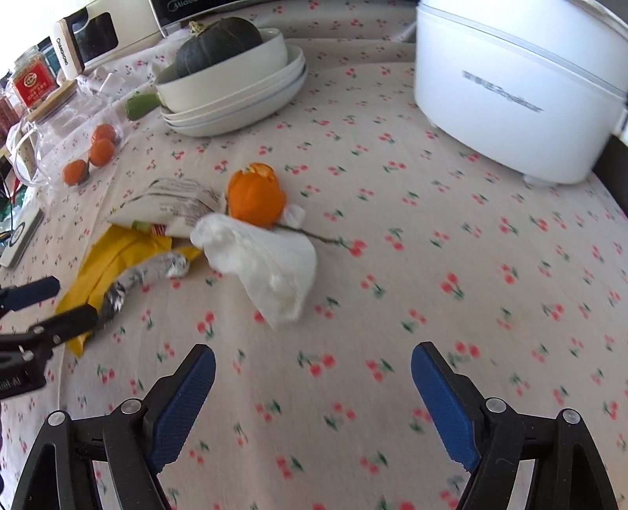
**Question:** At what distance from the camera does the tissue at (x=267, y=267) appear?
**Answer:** about 5.7 in

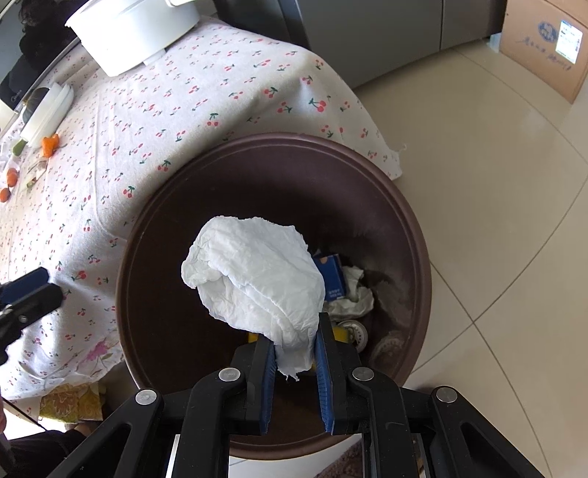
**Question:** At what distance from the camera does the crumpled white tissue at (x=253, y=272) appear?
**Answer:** about 4.4 in

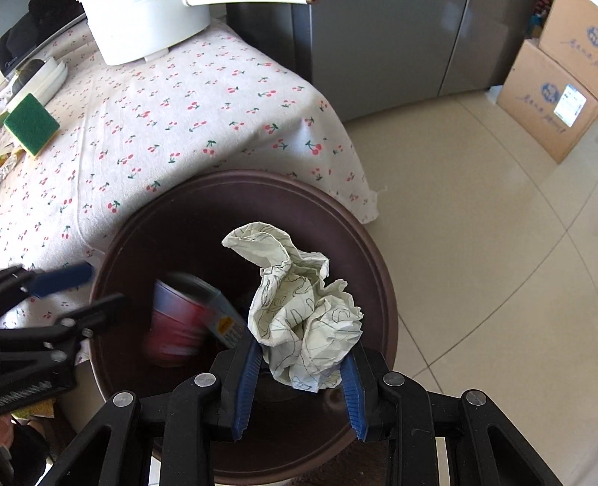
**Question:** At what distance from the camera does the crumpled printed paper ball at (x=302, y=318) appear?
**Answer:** about 3.9 in

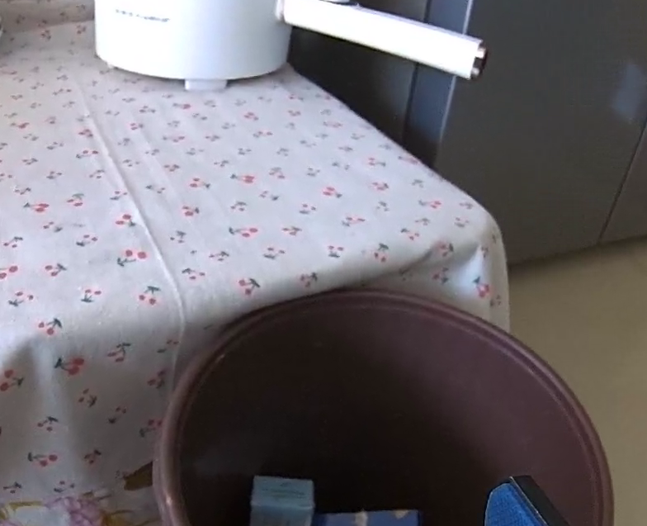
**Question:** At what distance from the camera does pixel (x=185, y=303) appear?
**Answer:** about 12.7 in

